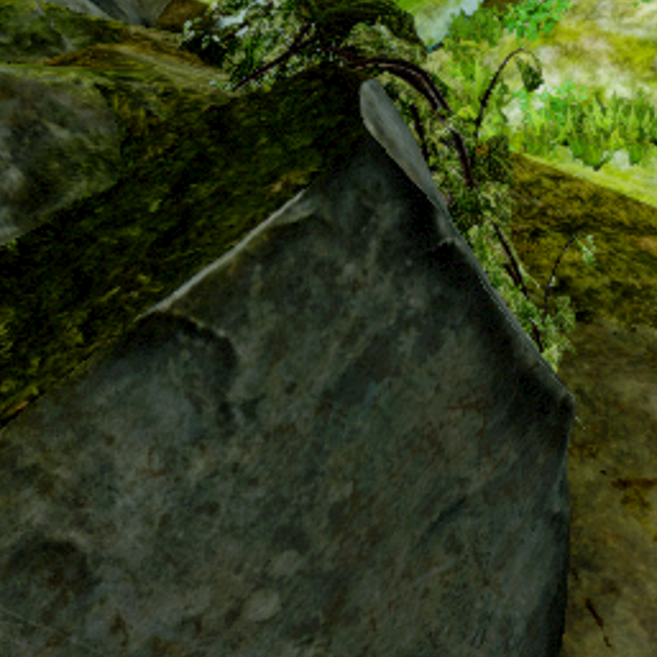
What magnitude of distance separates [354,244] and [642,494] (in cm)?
216

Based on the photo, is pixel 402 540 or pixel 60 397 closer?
pixel 60 397

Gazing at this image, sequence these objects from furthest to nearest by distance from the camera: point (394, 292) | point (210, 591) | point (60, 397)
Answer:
point (394, 292), point (210, 591), point (60, 397)

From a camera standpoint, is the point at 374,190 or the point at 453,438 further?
the point at 453,438

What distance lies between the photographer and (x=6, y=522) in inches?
45.3

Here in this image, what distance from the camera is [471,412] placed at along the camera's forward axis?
1759 mm

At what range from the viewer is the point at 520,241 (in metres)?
4.42

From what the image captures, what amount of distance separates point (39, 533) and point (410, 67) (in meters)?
1.36

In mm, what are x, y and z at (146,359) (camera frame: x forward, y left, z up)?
(1251, 288, -48)

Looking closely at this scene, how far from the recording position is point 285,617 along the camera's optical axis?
1.53 metres

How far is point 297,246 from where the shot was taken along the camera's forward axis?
135 cm

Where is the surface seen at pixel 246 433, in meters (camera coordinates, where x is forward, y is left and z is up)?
(1.36, 0.14, -0.17)

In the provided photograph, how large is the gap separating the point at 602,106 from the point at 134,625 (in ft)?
22.9

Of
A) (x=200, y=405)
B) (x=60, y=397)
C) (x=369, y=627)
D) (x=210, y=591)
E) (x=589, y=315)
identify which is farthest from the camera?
(x=589, y=315)

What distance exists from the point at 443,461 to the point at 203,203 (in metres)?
0.74

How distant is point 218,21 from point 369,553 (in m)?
5.13

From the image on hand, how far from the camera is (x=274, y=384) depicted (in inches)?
54.0

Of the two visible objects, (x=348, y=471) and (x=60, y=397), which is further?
(x=348, y=471)

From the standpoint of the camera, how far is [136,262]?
1.34 meters

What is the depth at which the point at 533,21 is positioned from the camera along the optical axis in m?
8.19

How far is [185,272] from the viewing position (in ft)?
4.18

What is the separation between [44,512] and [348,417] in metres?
0.57

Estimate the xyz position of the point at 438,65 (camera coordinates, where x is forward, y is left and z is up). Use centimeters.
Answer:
(895, -113, 285)
